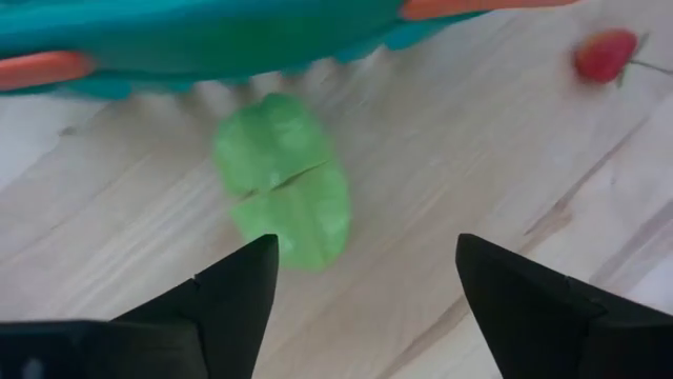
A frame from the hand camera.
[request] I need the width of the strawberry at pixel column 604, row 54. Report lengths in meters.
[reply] 0.025 meters
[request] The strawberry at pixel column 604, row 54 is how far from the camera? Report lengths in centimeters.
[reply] Somewhere near 17.4 centimeters.
